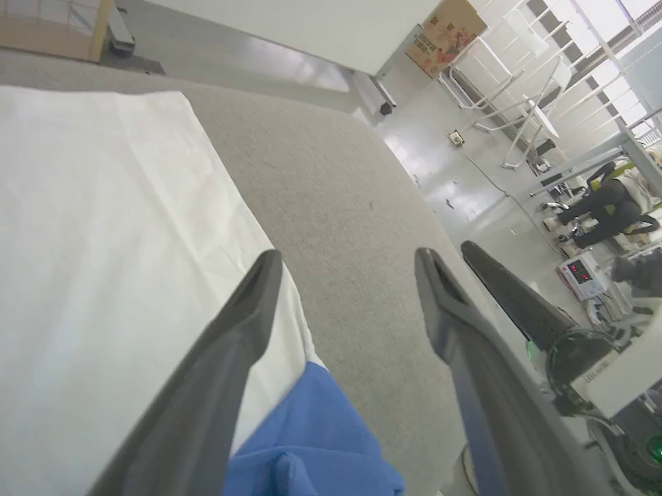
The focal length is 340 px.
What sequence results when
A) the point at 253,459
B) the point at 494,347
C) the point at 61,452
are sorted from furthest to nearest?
the point at 253,459, the point at 61,452, the point at 494,347

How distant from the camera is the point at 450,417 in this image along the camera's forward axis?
35.6 cm

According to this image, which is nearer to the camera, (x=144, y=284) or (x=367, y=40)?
(x=144, y=284)

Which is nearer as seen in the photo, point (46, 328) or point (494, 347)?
point (494, 347)

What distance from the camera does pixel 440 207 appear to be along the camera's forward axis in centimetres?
153.4

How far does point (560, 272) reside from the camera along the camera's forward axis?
214.3cm

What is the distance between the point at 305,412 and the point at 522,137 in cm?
347.5

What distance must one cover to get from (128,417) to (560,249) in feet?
9.574

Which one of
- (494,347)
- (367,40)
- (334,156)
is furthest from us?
(367,40)

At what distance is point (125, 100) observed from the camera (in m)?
0.288

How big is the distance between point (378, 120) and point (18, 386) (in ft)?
5.214

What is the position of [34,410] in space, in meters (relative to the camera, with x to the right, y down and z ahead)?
(-0.144, 0.079, 0.162)

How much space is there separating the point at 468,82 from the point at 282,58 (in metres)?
2.259

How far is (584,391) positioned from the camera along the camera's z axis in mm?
182

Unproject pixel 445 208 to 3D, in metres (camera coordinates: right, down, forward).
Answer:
(0.526, -0.185, 1.557)

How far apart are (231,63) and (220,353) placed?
1.168 metres

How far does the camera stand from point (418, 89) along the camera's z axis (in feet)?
7.374

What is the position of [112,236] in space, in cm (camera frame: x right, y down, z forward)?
(-14.5, -0.8, 22.5)

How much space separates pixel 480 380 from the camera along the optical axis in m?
0.068

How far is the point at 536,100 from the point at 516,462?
3186mm

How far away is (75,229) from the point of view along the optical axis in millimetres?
212

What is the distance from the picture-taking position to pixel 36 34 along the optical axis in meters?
0.605

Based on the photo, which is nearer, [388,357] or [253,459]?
[253,459]
